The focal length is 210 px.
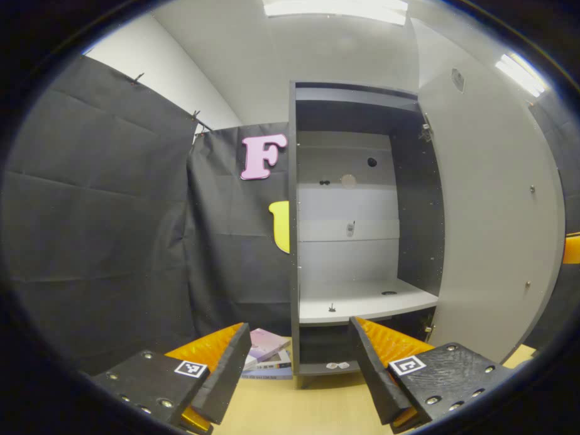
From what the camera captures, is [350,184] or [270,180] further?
[270,180]

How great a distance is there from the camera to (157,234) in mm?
844

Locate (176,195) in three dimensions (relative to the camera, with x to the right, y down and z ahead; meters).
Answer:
(-0.606, -0.132, 0.951)

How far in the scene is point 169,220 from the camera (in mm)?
887

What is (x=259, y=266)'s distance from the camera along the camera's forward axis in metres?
0.854

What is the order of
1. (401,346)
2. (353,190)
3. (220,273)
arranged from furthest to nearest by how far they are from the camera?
(220,273) → (353,190) → (401,346)

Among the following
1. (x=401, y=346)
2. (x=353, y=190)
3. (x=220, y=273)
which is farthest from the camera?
(x=220, y=273)

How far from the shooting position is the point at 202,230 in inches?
35.40

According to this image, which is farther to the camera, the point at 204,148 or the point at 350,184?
the point at 204,148

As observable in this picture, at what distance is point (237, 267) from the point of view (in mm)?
856

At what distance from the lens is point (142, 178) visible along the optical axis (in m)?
0.889

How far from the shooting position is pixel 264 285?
83.7 centimetres

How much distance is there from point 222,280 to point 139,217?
22.80 inches

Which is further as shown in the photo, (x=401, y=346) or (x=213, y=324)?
(x=213, y=324)

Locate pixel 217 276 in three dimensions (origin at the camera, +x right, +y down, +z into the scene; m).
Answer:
(-0.337, 0.307, 0.849)

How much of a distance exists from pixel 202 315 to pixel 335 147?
991 mm

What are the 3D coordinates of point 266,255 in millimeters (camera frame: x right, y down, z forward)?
(-102, 189, 859)

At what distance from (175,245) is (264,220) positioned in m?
0.466

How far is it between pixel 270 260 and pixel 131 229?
0.750m

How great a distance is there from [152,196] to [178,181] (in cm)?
17.4

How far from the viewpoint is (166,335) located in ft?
2.257

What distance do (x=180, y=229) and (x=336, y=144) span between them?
835mm

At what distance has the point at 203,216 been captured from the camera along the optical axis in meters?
0.908
